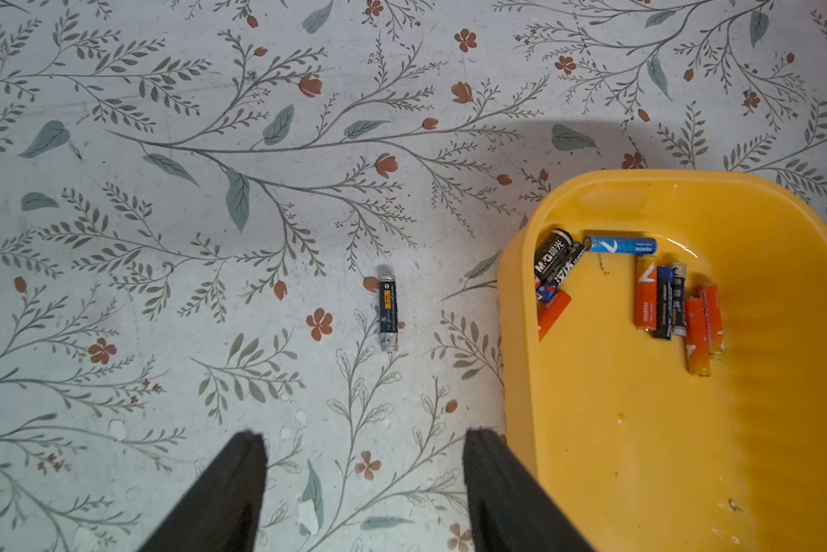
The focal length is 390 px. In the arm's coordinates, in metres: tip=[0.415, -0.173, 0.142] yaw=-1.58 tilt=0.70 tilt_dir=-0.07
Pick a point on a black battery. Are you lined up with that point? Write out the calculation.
Black battery: at (388, 314)
Going straight down, the gripper lands at: (364, 379)
Gap right in the image ≈ 0.015 m
Gap up in the image ≈ 0.035 m
Image right, in the arm's axes = (cos(yaw), sin(yaw)) = (cos(-1.58), sin(-1.58)) = (-0.009, -1.000)
Image up, in the arm's axes = (-sin(yaw), cos(yaw)) = (1.000, -0.009)
Move = gap right × image right + gap up × image up = 0.015 × (-0.009, -1.000) + 0.035 × (1.000, -0.009) = (0.035, -0.015) m
New position = tip + move = (0.415, -0.173) + (0.035, -0.015) = (0.450, -0.188) m
Length of the move = √(0.035² + (-0.015)²) = 0.038 m
Lined up (within 0.02 m)? 0.038 ≥ 0.02, so no
